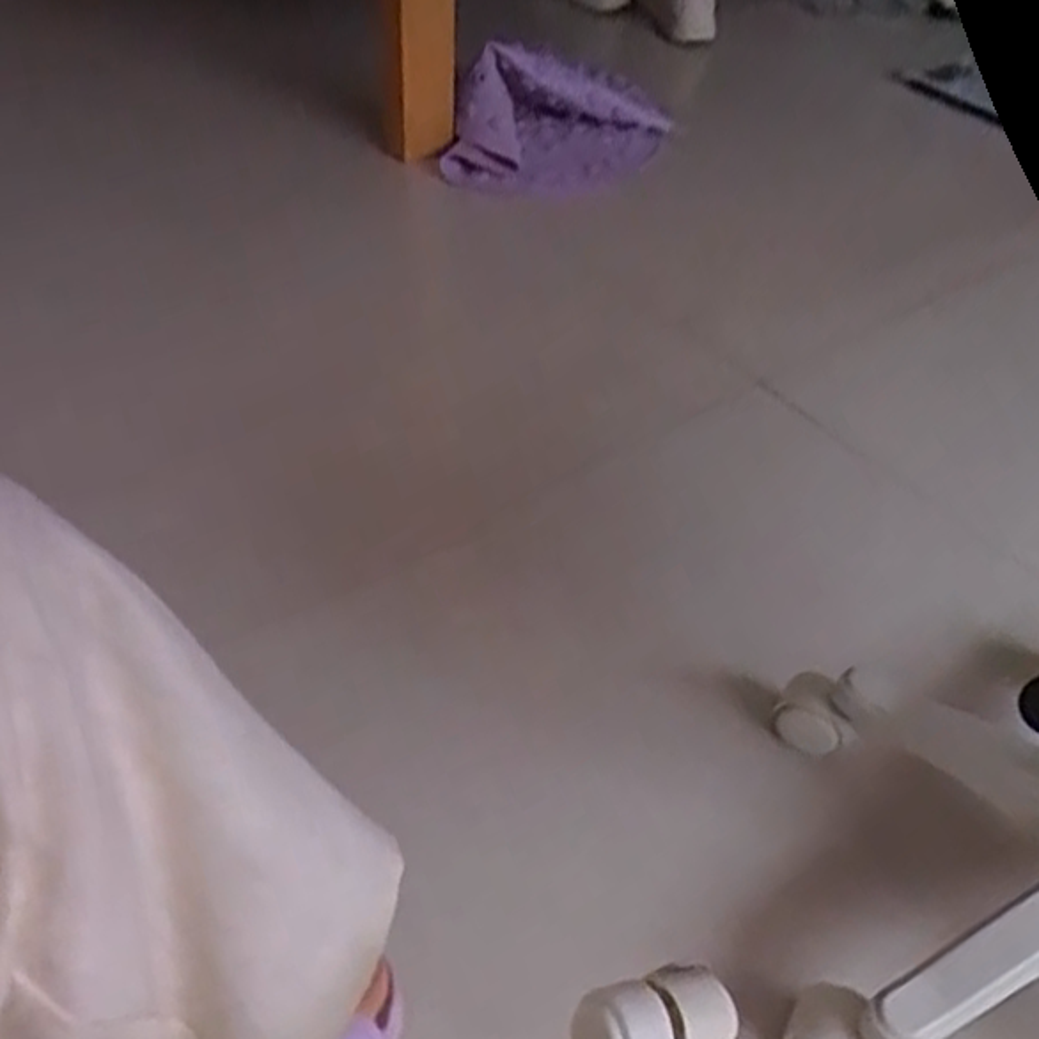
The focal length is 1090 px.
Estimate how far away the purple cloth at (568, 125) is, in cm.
150.7
